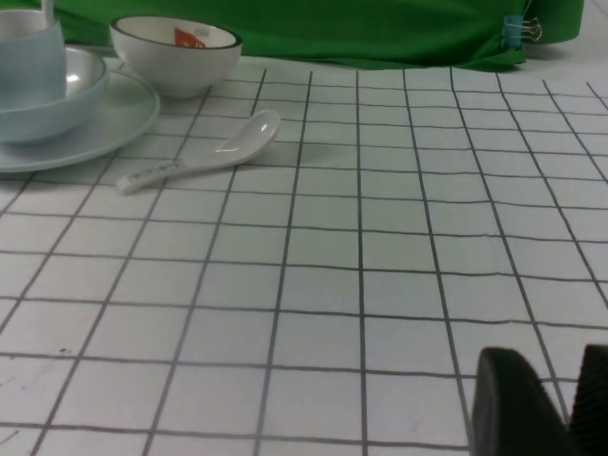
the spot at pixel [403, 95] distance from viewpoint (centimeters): 57
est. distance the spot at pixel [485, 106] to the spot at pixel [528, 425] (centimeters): 51
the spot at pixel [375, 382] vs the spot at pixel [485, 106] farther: spot at pixel [485, 106]
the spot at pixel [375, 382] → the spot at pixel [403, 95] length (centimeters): 36
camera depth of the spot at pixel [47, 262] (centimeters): 36
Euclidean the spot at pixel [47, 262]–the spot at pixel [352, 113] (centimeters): 29
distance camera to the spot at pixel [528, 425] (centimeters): 8
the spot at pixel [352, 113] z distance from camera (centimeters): 53
